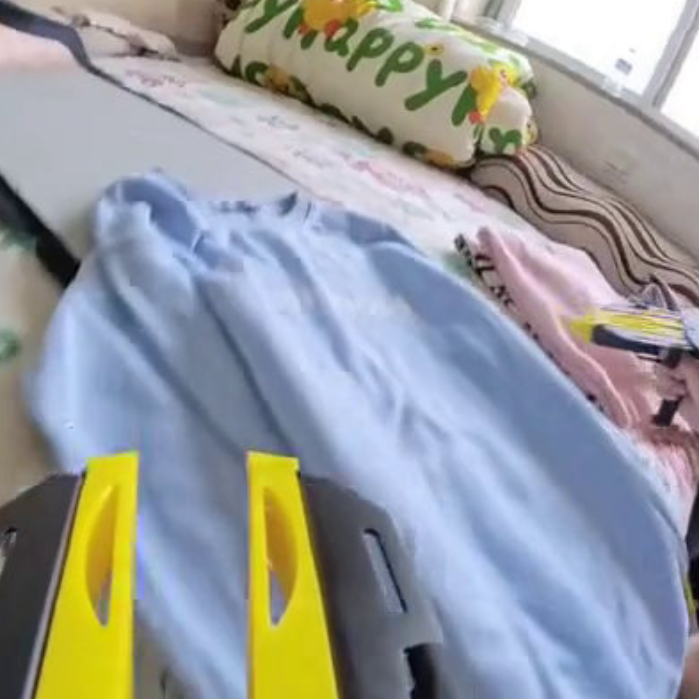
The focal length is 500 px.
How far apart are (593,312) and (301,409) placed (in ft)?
1.892

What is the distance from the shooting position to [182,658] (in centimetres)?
16.3

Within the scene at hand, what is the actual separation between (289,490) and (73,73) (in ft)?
4.229

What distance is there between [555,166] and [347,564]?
172.5 cm

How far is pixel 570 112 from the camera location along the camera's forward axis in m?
1.675

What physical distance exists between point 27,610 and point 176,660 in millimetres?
131

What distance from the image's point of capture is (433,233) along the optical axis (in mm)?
842

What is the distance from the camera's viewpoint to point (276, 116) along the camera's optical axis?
1.192m

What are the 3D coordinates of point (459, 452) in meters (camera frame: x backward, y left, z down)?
(-0.358, -0.081, 0.070)

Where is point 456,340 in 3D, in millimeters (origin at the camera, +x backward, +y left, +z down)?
(-480, -101, -10)

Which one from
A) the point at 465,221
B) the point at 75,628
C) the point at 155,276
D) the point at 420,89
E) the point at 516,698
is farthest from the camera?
the point at 420,89

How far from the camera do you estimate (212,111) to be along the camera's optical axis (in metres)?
1.047

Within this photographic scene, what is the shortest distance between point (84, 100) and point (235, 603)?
938 mm

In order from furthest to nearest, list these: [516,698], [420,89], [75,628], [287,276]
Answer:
[420,89], [287,276], [516,698], [75,628]

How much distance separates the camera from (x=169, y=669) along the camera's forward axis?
164mm

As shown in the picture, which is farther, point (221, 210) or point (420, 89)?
point (420, 89)

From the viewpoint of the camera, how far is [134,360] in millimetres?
273

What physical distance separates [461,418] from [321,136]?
964 millimetres

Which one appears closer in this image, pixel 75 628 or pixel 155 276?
pixel 75 628

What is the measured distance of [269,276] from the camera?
43.6 centimetres

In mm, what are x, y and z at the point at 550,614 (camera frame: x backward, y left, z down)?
(-280, -135, 154)

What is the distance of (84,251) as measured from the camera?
1.218 feet
